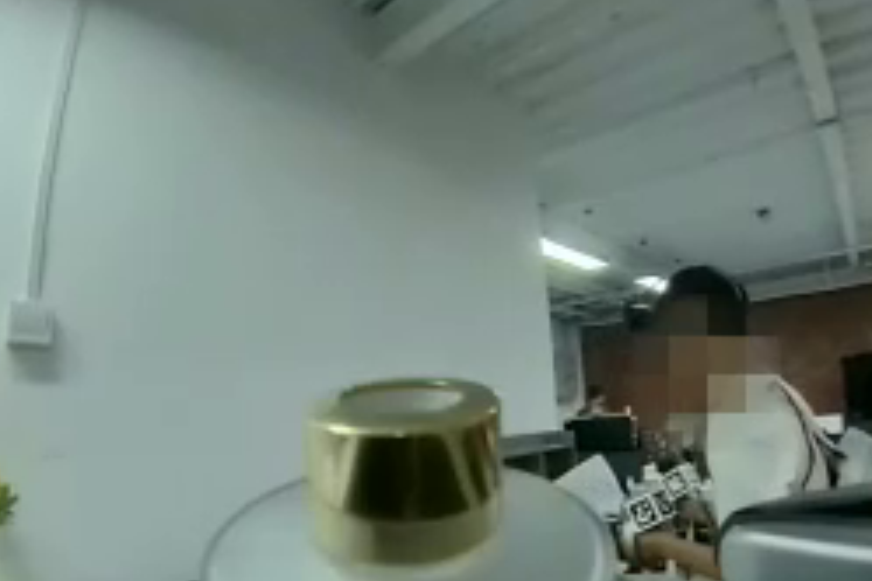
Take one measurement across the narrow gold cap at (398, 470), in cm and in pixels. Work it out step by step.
Real size ≈ 2.6 cm
Edge pixels: (309, 470), (499, 470)
Size in pixels = 499 − 309 = 190 px
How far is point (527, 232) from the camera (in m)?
2.228
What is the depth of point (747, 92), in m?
2.201
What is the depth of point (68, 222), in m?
1.001
